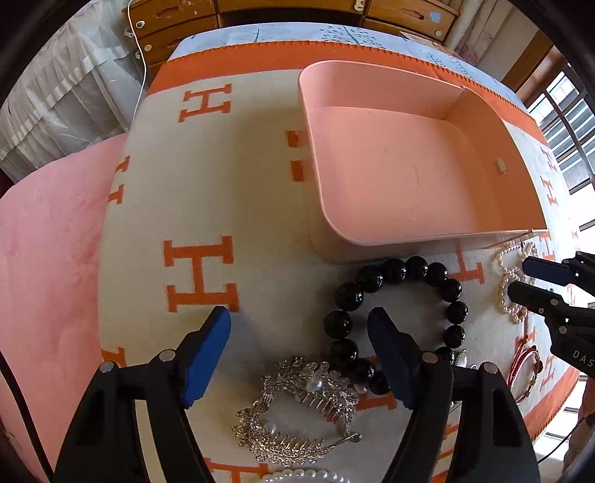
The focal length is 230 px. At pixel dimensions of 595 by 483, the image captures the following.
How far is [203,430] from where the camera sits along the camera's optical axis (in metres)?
0.103

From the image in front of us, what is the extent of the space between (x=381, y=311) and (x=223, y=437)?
12.4cm

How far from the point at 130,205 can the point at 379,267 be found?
0.172 metres

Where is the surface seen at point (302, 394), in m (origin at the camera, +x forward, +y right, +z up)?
(0.108, 0.004, -0.077)

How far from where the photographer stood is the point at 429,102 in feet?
0.461

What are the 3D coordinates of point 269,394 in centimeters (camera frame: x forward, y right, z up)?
(10.7, -1.5, -7.7)

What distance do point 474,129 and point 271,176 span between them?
0.192 meters

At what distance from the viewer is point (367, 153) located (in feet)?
0.473

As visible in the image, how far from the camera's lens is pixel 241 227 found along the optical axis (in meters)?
0.132

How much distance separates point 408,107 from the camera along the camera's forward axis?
0.150 metres

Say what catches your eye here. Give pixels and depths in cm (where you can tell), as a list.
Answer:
- blanket [260, 207]: 13.5 cm
- silver hair comb [297, 412]: 10.9 cm
- empty pink tray [376, 80]: 12.5 cm
- pearl necklace [505, 290]
- black bead bracelet [400, 319]

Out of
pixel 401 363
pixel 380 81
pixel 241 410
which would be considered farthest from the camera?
pixel 380 81

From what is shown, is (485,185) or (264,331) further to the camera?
(485,185)

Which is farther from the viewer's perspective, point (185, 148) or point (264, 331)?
point (185, 148)

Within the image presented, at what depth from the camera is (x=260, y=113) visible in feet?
0.497

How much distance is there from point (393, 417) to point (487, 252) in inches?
5.53

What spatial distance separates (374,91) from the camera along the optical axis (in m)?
0.135

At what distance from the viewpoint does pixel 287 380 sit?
0.109 metres
